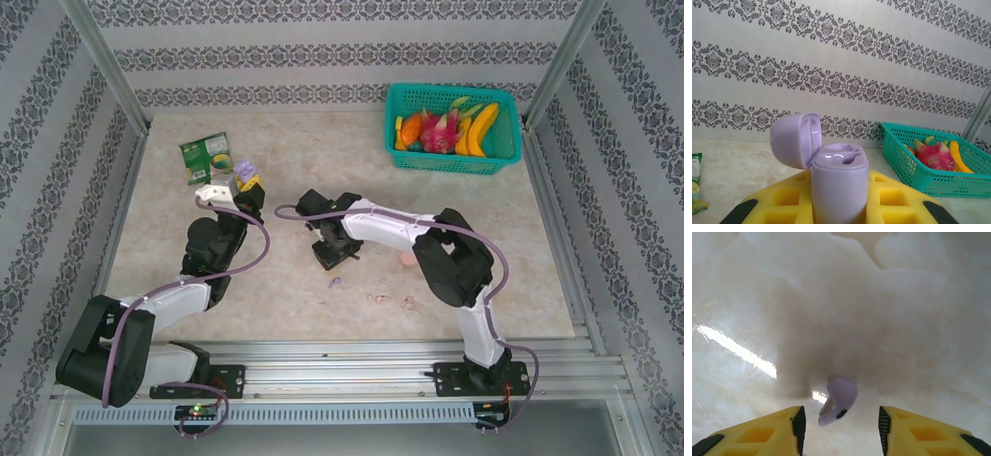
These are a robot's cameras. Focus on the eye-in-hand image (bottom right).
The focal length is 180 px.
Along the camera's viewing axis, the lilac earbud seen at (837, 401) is 0.11m out.
